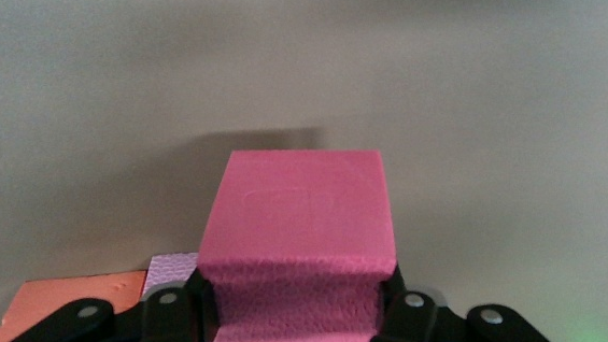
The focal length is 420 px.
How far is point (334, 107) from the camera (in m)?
0.215
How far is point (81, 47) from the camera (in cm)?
18.0
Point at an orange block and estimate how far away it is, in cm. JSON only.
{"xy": [39, 298], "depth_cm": 21.2}
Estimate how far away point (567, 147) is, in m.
0.258
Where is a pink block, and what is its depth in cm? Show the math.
Position in the image: (297, 255)
Endpoints: (198, 260), (395, 260)
Size in the image = 395 − 198 = 197 px
Physical size ≈ 5.8 cm
Depth = focal length × physical size ÷ size in the image = 420 × 5.8 ÷ 197 = 12.4 cm
